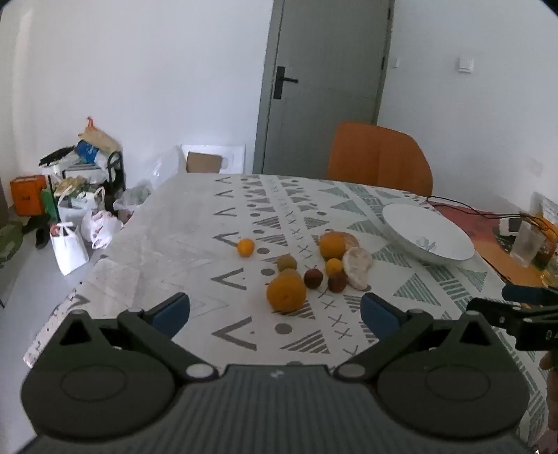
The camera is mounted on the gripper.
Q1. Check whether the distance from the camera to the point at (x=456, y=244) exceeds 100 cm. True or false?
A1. False

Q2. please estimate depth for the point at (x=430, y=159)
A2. Approx. 122.8 cm

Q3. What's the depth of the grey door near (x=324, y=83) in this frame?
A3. Approx. 159.1 cm

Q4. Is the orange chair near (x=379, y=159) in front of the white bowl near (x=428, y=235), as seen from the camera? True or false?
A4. False

